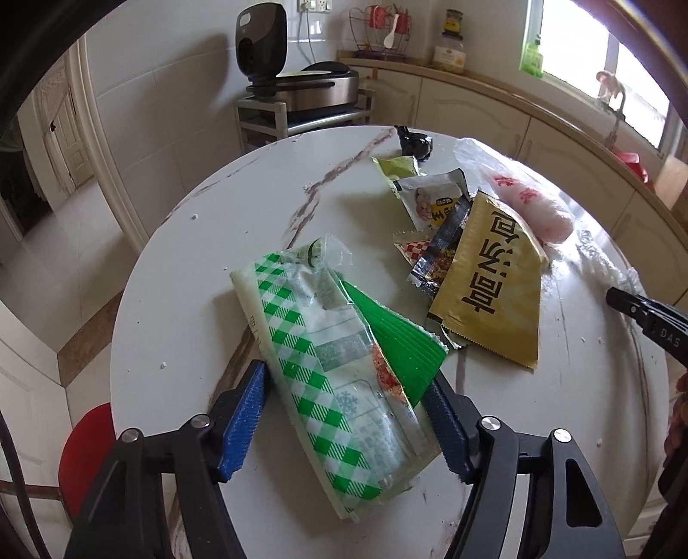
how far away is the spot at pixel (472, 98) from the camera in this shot 25.3 in.
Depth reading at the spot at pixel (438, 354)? 4.0 in.
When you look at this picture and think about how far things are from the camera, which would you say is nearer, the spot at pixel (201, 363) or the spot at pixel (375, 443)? The spot at pixel (375, 443).
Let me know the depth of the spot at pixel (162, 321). 5.8 in.
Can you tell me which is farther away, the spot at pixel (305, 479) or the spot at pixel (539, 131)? The spot at pixel (539, 131).
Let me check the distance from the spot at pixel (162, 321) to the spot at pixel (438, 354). 6.4 in.
